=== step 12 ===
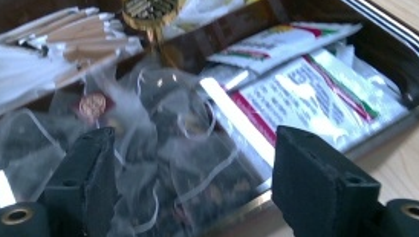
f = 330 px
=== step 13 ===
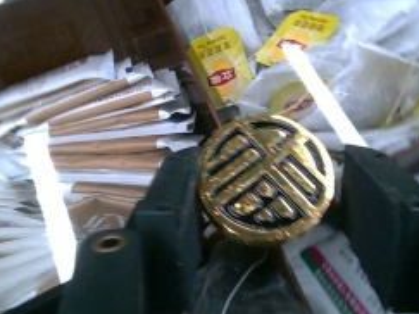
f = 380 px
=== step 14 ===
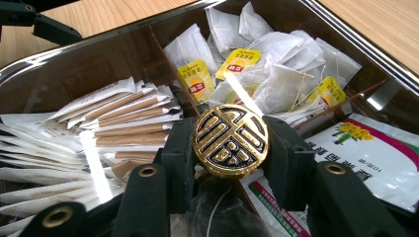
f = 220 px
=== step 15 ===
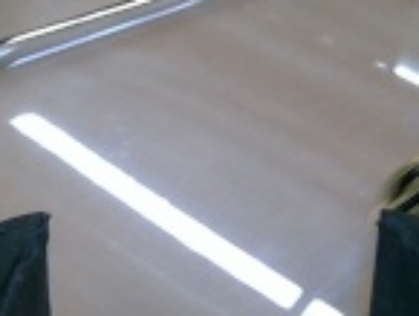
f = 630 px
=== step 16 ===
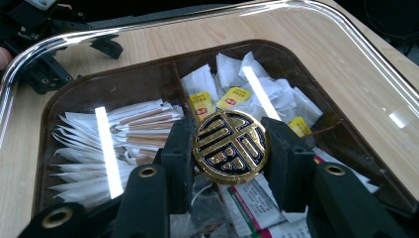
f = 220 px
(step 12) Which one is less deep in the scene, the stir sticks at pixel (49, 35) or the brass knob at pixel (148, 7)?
The brass knob
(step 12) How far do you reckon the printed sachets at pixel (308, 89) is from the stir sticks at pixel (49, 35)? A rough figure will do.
19 cm
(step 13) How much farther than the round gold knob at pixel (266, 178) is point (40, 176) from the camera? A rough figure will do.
4 cm
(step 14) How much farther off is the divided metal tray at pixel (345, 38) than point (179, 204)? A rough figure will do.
8 cm
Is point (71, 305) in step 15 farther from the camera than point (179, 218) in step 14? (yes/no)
Yes
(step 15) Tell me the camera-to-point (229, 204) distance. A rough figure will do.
17 cm
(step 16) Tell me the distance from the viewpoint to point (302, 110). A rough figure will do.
22 cm
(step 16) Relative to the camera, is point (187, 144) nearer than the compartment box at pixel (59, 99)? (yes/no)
Yes
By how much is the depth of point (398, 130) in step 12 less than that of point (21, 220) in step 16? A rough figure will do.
3 cm
